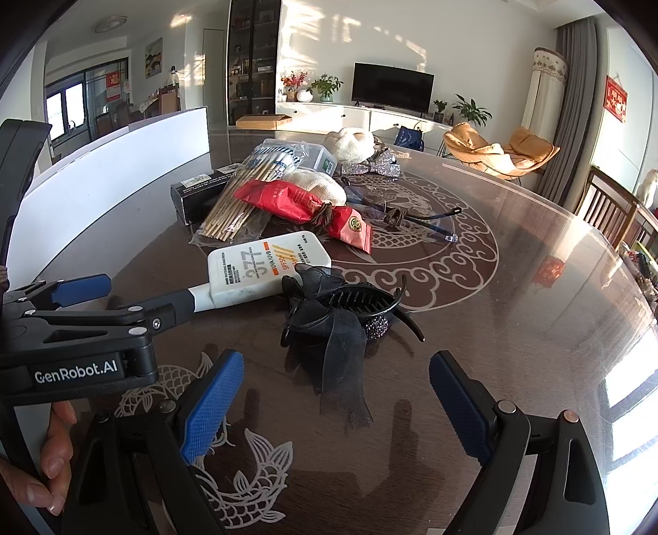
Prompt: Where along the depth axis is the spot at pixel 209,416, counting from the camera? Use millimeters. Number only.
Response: 69

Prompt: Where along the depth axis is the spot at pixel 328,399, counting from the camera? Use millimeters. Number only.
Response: 122

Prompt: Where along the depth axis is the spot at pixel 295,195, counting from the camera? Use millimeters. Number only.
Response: 200

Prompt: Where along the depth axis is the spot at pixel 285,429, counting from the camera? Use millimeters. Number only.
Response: 107

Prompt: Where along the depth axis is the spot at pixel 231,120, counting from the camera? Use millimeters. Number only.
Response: 3110

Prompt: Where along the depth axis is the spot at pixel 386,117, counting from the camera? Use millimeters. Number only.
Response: 2446

